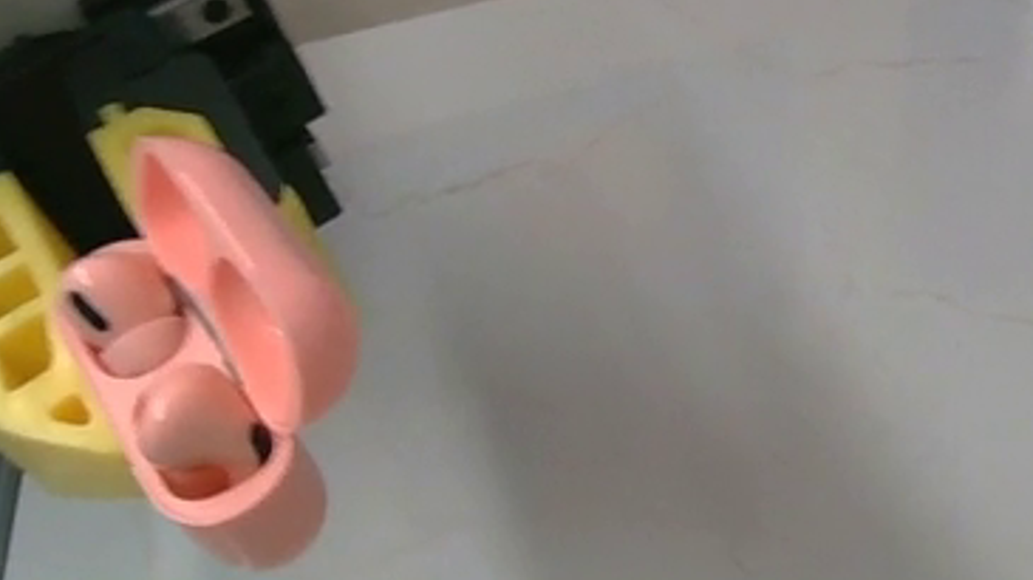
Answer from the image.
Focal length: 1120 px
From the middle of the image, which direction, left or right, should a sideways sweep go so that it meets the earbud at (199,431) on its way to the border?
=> left
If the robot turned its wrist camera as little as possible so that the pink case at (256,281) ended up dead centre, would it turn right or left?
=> left
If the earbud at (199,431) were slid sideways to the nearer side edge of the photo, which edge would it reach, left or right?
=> left
